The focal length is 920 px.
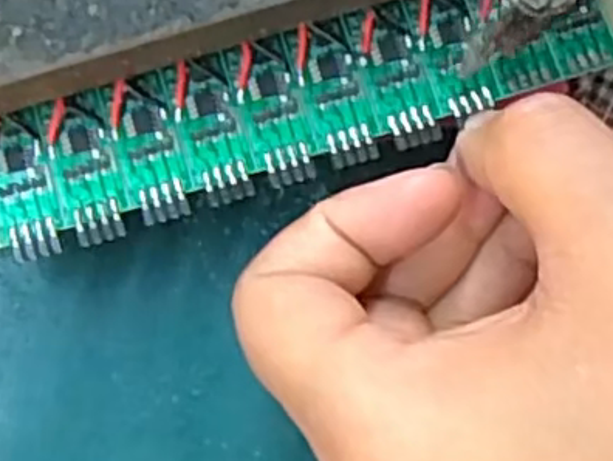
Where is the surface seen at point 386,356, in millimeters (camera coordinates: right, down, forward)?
(13, 20, 148)

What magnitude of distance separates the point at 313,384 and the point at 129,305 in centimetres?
7.1

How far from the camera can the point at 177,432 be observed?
0.204 metres

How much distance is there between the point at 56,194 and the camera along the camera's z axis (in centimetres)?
18.4

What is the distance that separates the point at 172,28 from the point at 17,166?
45 mm

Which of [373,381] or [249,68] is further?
[249,68]

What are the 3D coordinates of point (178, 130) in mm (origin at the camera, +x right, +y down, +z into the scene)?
(-26, -21, 188)

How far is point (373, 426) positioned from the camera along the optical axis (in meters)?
0.142

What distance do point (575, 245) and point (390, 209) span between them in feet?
0.124

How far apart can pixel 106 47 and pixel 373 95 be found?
2.28 inches

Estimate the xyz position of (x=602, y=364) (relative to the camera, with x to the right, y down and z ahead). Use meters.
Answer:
(0.042, 0.019, 0.134)

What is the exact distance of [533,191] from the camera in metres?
0.154

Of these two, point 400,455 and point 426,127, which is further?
point 426,127

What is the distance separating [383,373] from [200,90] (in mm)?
76

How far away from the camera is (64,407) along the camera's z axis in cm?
20.4

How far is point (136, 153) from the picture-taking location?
186 millimetres

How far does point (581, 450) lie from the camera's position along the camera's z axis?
13.1 centimetres

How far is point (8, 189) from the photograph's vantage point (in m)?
0.183

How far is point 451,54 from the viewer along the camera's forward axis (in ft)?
0.639

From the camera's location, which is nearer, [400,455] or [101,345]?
[400,455]

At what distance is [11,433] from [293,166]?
0.087 metres
